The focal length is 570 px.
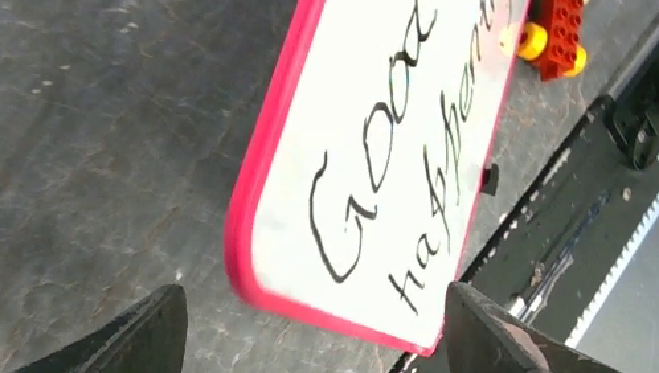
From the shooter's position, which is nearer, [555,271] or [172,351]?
[172,351]

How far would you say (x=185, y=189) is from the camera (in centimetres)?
35.1

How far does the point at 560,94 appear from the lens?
510mm

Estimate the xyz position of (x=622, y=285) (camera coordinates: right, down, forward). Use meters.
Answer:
(0.272, 0.092, 0.529)

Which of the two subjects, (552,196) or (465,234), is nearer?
(465,234)

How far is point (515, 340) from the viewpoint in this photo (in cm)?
10.1

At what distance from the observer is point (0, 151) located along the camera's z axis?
306mm

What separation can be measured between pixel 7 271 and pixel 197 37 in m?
0.18

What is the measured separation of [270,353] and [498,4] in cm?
26.5

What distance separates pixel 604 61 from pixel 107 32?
1.428 ft

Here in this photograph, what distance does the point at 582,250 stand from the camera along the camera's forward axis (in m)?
0.51

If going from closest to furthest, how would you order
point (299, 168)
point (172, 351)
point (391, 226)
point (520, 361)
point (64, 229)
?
1. point (520, 361)
2. point (172, 351)
3. point (299, 168)
4. point (391, 226)
5. point (64, 229)

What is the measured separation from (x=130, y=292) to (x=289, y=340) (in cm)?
10.8

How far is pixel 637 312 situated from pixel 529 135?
0.21m

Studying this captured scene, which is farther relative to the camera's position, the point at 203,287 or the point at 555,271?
the point at 555,271

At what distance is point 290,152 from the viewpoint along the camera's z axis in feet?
0.51

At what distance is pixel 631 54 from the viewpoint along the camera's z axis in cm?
56.0

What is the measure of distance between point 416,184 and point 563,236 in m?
0.28

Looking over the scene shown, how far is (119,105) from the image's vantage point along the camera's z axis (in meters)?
0.34

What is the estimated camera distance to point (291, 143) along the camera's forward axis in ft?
0.51

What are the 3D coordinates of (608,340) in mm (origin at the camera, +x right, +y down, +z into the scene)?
(254, 141, 515)

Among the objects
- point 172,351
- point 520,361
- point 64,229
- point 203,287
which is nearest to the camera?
point 520,361

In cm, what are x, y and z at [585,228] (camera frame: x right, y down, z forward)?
(22.7, 3.8, 50.9)
